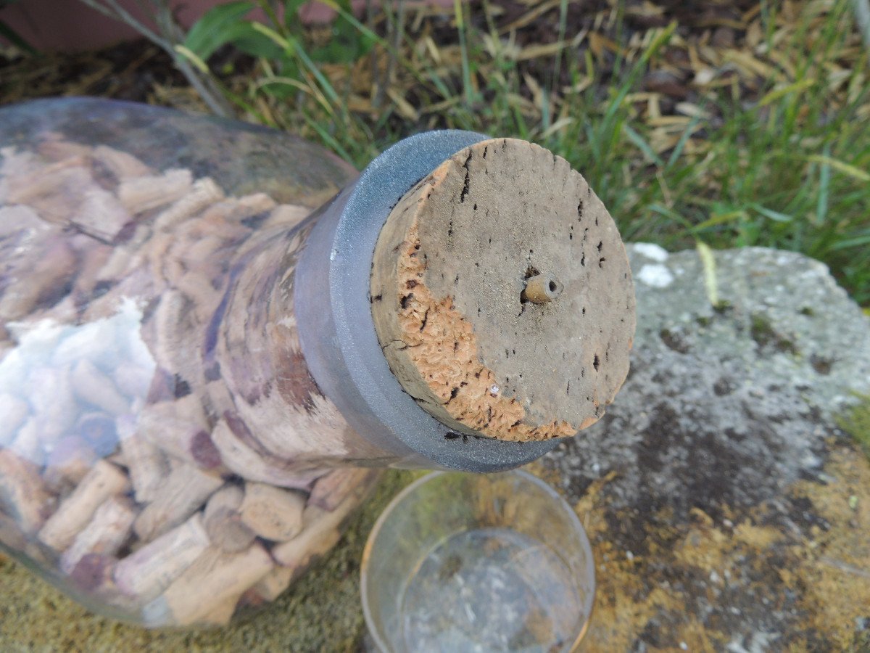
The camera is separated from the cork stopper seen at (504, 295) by 31 centimeters.
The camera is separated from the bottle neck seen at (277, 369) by 35 centimeters.
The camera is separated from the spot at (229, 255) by 40 centimeters.
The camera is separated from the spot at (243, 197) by 42 centimeters.
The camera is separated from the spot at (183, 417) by 38 centimeters.
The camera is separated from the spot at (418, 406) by 31 centimeters.
